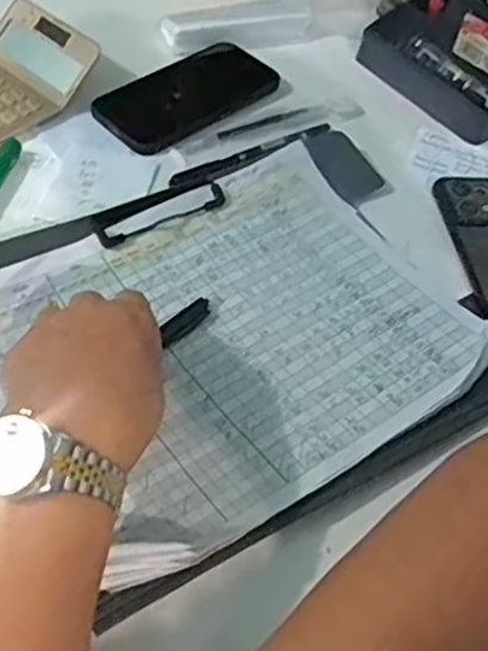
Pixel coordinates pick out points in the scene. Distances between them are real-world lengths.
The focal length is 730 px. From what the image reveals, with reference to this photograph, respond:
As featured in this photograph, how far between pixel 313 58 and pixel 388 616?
0.489 metres

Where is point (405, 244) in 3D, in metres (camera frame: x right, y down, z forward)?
(0.113, -0.058, 0.525)

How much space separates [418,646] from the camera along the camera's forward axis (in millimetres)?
321

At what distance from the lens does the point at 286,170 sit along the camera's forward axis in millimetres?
534

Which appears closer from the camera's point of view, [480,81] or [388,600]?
[388,600]

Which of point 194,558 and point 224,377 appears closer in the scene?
point 194,558

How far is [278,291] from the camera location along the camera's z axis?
19.07 inches

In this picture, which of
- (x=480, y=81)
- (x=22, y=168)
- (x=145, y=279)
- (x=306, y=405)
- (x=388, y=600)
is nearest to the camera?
(x=388, y=600)

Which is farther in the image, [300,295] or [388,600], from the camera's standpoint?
[300,295]

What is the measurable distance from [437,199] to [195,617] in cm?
35.0

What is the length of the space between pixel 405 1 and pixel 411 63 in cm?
11.4

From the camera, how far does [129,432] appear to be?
12.04 inches

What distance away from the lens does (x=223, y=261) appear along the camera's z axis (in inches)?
19.28

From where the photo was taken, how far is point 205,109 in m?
0.651

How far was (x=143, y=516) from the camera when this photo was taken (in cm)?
37.2

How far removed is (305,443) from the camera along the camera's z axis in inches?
16.16

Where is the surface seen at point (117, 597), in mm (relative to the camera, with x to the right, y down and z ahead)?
(-58, 124, 343)

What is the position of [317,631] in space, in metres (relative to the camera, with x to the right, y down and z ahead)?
(0.030, 0.127, 0.323)

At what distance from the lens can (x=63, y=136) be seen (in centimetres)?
55.4

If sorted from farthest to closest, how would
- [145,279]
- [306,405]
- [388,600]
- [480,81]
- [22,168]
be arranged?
[480,81]
[22,168]
[145,279]
[306,405]
[388,600]

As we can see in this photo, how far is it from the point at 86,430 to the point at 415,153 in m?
0.413

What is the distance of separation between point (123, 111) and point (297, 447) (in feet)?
1.267

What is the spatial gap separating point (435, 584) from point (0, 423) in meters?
0.194
